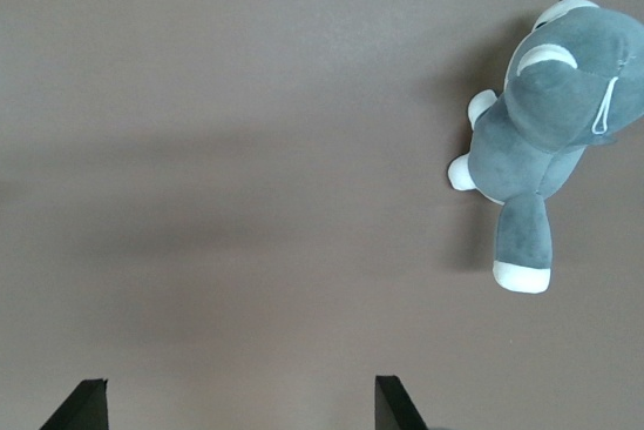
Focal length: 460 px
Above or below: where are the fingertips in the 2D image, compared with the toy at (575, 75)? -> below
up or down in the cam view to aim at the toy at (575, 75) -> up
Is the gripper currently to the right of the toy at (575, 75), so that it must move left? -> no
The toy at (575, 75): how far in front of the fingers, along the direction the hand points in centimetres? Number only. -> 20.4
